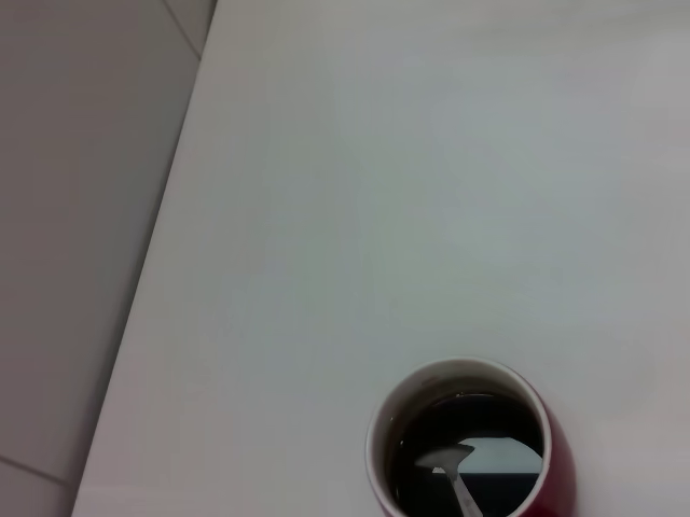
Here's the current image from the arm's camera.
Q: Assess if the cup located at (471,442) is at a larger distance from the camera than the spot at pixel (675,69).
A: no
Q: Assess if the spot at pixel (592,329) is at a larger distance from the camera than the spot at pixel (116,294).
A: no
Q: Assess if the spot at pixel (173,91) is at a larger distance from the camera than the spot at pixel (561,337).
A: yes
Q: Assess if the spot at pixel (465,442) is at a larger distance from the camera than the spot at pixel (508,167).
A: no
